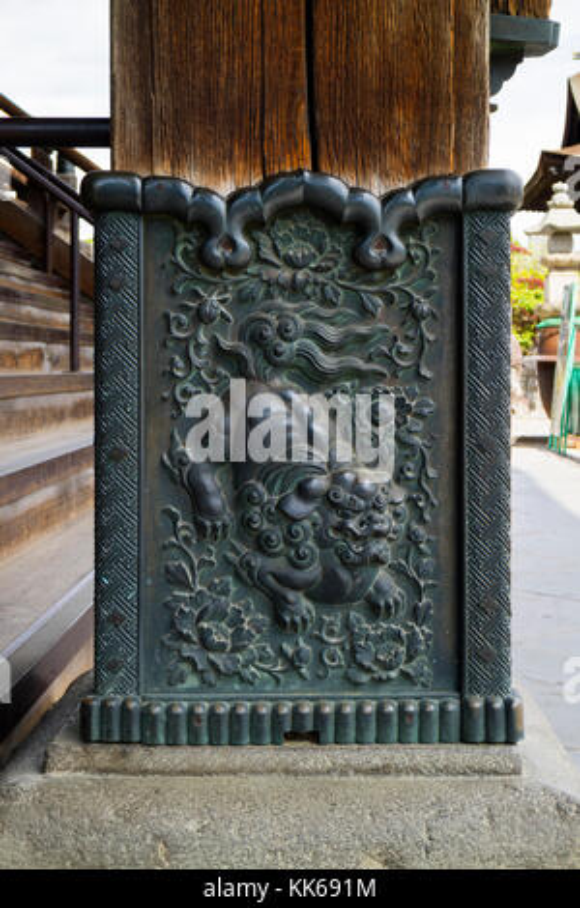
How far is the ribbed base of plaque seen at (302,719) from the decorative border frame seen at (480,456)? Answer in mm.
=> around 474 mm
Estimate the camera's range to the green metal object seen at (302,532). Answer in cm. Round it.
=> around 215 cm
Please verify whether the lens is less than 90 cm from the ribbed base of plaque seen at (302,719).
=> no
